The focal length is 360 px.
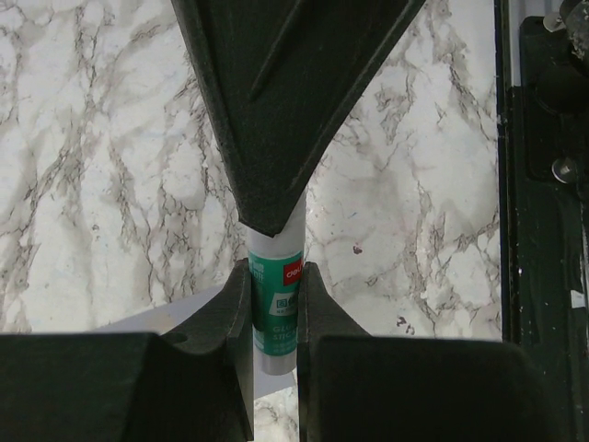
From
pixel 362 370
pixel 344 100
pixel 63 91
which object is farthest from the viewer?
pixel 63 91

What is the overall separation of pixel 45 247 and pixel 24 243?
1.00 inches

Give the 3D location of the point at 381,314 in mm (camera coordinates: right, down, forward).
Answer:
(80, 85, 345)

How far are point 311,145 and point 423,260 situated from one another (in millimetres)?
289

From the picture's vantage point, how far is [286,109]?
0.307 ft

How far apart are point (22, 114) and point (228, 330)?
49.2 centimetres

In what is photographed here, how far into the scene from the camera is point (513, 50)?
411 mm

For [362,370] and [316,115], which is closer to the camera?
[362,370]

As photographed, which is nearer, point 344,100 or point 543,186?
point 344,100

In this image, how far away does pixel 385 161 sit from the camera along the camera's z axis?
38.5 centimetres

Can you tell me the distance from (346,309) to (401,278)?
0.204ft

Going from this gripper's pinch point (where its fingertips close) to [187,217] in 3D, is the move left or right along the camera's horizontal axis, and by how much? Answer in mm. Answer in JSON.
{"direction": "left", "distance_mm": 110}

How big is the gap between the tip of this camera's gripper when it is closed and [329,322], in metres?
0.066

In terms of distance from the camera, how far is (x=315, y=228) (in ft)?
1.213

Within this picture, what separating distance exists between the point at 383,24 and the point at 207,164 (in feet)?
1.083

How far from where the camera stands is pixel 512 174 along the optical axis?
373mm

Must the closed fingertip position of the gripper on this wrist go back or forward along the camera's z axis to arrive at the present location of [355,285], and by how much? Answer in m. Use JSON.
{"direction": "forward", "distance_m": 0.204}

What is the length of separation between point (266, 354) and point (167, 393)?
3.89 inches

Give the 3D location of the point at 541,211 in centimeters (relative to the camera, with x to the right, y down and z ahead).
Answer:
(24.7, -1.4, 36.1)

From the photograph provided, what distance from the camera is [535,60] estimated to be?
1.308 ft

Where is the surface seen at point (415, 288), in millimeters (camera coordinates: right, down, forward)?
(114, 61, 349)

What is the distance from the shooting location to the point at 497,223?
1.185 feet

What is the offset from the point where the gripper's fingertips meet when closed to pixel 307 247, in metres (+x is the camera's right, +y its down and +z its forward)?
(0.017, 0.003, 0.216)

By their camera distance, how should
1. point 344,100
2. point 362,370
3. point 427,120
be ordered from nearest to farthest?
1. point 362,370
2. point 344,100
3. point 427,120

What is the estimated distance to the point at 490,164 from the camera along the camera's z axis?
37.7cm

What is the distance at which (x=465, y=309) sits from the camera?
0.342 metres
